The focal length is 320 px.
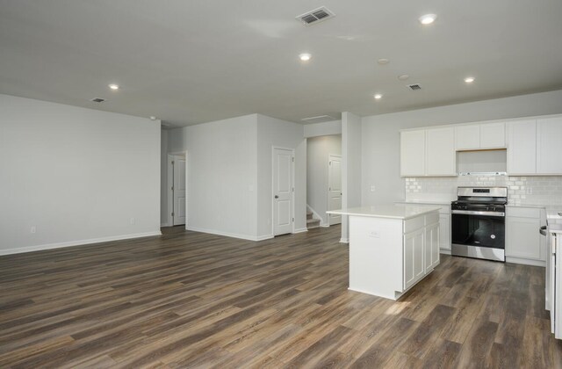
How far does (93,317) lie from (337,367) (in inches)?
90.4

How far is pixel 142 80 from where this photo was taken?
15.2 feet

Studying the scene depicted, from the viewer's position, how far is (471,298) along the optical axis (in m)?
3.52

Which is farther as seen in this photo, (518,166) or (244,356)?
(518,166)

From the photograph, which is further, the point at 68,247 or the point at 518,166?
the point at 68,247

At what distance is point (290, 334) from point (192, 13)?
287 cm

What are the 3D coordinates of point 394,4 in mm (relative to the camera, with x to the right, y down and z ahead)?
(944, -1491, 2664)

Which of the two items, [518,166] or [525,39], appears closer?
[525,39]

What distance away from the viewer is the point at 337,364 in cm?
224

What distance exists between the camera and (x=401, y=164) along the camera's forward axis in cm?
627

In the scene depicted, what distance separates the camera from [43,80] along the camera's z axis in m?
4.66

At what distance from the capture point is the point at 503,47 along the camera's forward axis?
11.4 feet

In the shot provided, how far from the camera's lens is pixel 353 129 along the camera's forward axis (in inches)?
270

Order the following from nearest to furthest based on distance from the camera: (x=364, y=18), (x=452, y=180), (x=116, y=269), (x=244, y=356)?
(x=244, y=356), (x=364, y=18), (x=116, y=269), (x=452, y=180)

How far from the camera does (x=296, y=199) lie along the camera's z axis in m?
7.95

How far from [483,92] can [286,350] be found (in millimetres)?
5041

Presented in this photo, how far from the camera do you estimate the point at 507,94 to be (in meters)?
5.27

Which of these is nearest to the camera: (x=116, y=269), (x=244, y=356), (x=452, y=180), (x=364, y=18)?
(x=244, y=356)

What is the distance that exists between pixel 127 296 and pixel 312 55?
3.42 meters

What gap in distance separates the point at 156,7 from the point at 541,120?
5.52 meters

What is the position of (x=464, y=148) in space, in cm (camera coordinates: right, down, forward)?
(319, -62, 556)

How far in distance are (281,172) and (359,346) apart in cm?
533

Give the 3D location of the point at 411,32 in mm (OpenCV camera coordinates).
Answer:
(1276, -1491, 3141)
